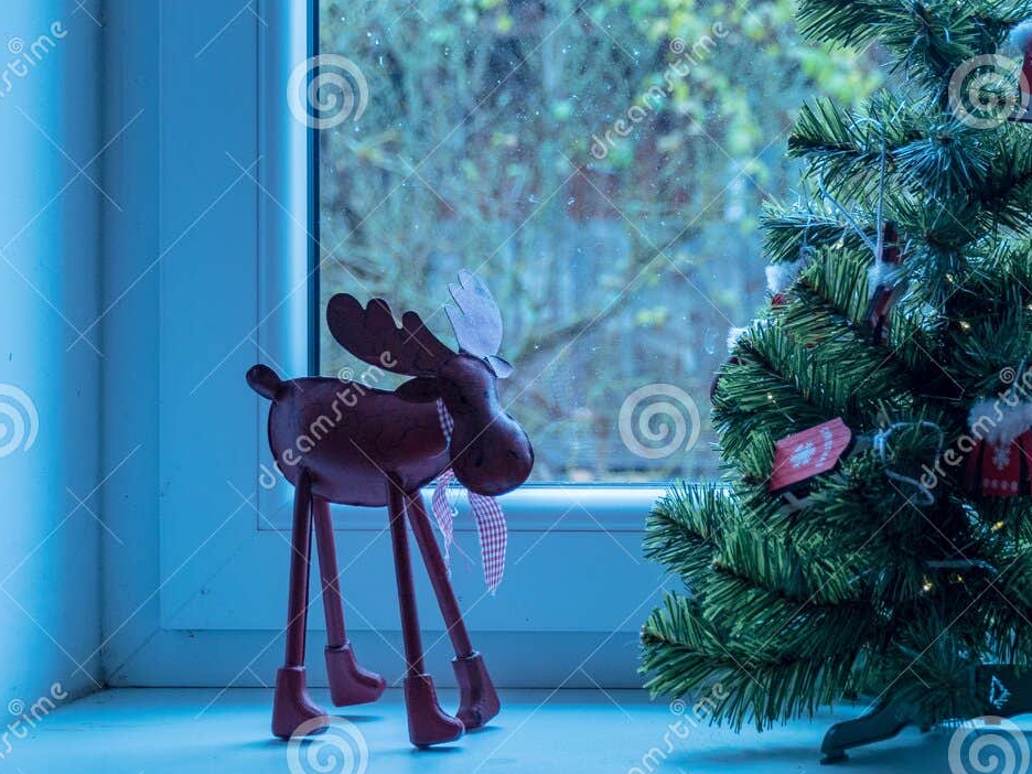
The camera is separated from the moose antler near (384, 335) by 1.2 metres.
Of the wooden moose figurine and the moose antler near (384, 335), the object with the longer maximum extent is the wooden moose figurine.
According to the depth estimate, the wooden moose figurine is 1.2 metres from the camera.
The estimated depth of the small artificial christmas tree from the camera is 1.2 metres.
